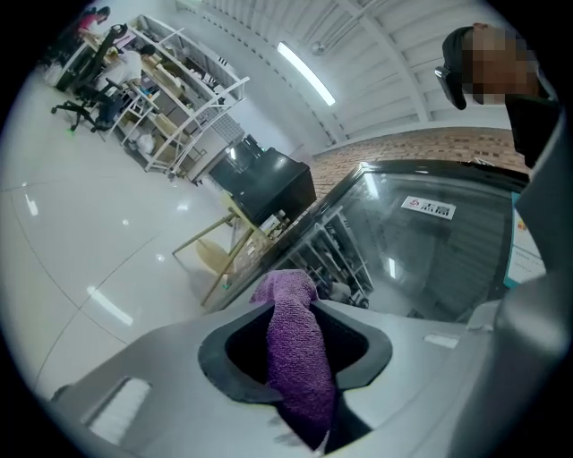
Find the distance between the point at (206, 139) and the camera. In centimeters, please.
Roughly 249.8 cm from the viewpoint.

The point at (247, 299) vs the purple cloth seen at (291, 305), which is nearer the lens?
The purple cloth seen at (291, 305) is closer.

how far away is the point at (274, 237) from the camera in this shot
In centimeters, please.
I'd estimate 89.4 cm.

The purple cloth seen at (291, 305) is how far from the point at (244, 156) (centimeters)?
roughly 407.8 cm

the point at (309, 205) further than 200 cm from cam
No

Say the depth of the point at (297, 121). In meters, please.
Roughly 2.341 m from the viewpoint.

